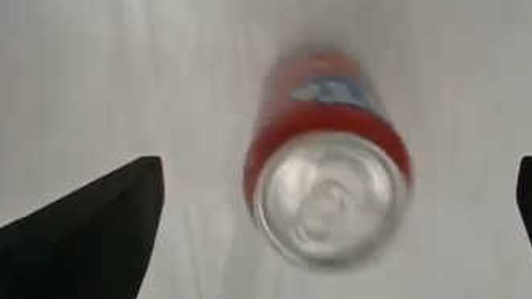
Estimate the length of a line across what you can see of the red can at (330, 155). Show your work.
Actual size: about 5.7 cm
Edge pixels: (248, 203), (388, 122)
Apparent size = sqrt((388 - 248)^2 + (203 - 122)^2) = 162 px
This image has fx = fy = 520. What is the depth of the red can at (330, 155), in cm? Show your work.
Distance = focal length * actual size / apparent size = 520 * 5.7 / 162 = 18.3 cm
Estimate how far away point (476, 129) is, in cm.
30.5
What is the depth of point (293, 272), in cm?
33.3
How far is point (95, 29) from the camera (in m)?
0.29
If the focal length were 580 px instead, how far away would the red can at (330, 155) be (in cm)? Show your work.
Distance = focal length * actual size / apparent size = 580 * 5.7 / 162 = 20.4 cm
